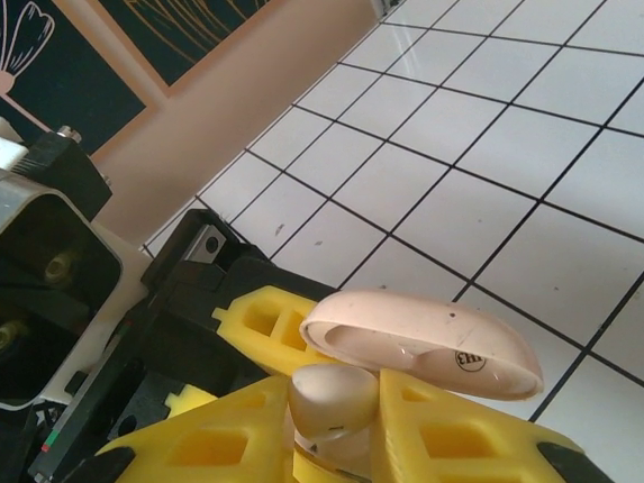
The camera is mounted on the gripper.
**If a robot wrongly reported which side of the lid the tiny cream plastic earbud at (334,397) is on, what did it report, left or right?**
right

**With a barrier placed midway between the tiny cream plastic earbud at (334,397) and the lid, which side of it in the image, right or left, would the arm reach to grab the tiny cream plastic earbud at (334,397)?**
left

